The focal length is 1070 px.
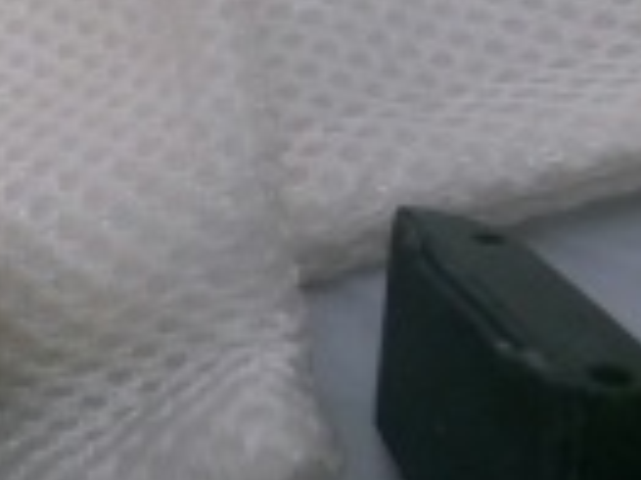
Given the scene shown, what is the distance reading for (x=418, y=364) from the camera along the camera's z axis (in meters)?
0.09

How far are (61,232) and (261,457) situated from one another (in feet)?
0.10

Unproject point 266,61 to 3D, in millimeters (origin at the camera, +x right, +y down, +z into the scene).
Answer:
(-7, -20, 123)

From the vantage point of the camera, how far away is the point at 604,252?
0.11 m

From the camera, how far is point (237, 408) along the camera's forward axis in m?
0.10

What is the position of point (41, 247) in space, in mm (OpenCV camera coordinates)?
(-28, 1, 104)

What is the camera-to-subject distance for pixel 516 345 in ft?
0.26

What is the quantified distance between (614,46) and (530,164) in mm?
21

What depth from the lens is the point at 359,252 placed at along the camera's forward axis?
11.2 centimetres

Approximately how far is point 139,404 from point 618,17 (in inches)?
2.64

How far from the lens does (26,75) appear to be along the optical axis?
121 mm

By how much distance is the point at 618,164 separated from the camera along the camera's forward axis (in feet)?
0.37

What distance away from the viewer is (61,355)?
3.94 inches

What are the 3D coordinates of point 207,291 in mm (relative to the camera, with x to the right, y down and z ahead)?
(-11, 5, 102)

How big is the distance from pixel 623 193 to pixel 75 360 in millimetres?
58

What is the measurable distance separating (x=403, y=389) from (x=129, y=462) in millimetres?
25

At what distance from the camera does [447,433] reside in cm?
8.9
